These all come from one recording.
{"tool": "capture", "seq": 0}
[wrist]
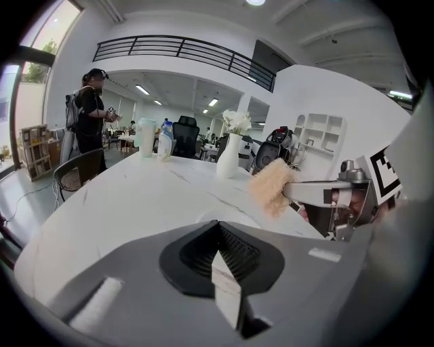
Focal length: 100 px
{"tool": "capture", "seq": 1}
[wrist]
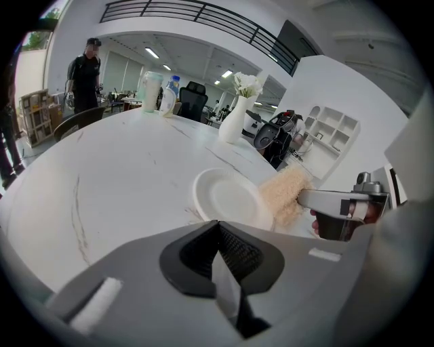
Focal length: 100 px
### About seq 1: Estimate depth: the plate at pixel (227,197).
0.6 ft

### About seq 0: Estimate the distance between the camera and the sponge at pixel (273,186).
0.5 ft

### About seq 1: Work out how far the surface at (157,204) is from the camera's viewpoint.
0.4 ft

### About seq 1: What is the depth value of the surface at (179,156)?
0.7 ft

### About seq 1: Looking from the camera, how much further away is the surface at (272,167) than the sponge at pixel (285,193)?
1.0 ft

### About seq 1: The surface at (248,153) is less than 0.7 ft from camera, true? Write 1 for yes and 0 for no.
0

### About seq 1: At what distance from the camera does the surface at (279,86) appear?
7.7 ft

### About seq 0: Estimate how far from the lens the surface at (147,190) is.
0.8 ft

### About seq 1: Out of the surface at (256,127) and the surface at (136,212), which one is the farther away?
the surface at (256,127)

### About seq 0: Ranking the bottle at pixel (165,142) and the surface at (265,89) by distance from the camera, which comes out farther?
the surface at (265,89)

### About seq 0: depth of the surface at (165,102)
14.8 ft

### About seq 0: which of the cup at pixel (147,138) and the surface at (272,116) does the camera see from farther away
the surface at (272,116)

